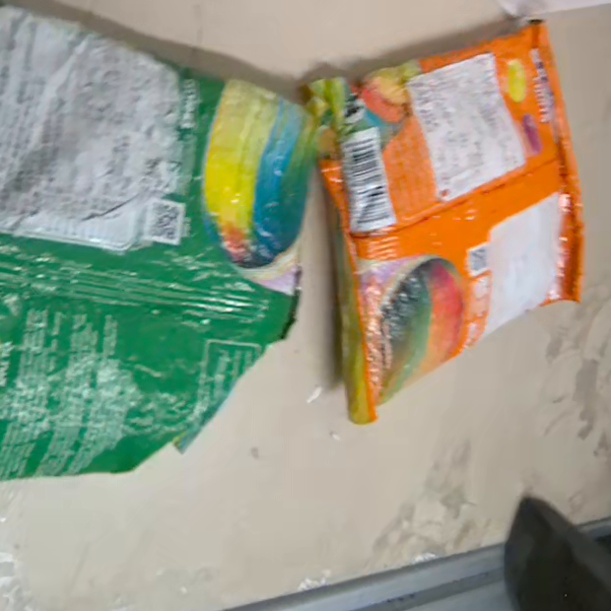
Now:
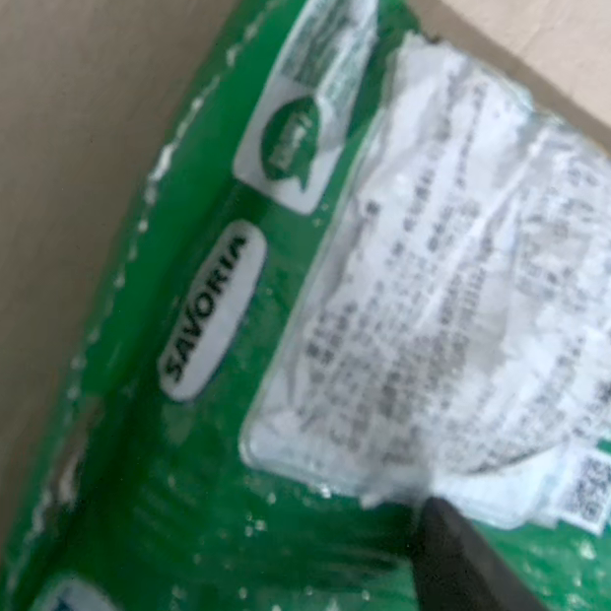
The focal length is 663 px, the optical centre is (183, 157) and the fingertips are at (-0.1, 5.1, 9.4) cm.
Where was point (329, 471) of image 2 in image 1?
out of view
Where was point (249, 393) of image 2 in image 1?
out of view
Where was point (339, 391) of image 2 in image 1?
out of view
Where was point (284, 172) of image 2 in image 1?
out of view
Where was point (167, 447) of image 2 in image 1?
out of view
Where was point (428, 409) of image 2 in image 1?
[41, 183]
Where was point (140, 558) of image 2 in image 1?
out of view
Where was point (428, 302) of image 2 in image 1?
[32, 132]
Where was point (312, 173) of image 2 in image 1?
out of view
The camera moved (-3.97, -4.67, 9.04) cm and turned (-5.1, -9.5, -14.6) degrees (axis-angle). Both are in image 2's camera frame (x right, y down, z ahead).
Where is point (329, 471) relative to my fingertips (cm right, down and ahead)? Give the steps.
Same point in image 1: out of view, so can't triangulate
Depth ≈ 8.6 cm
Right of the camera ≈ 1.9 cm
Down from the camera ≈ 3.8 cm
From the fingertips = (right, down, depth) - fingertips = (1.9, 3.8, 8.6) - (-0.1, 5.1, 9.4) = (2.0, -1.3, -0.8) cm
Is that point where the fingertips would close? maybe
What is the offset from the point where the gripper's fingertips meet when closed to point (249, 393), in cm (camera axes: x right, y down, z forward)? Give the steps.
Same point in image 1: out of view, so can't triangulate
Depth ≈ 8.0 cm
Right of the camera = (x - centre x) × depth / focal length = (249 - 183) × 8.0 / 663 = 0.8 cm
Down from the camera = (y - centre y) × depth / focal length = (393 - 157) × 8.0 / 663 = 2.8 cm
From the fingertips = (right, down, depth) - fingertips = (0.8, 2.8, 8.0) - (-0.1, 5.1, 9.4) = (0.9, -2.3, -1.4) cm
Is that point where the fingertips would close? no
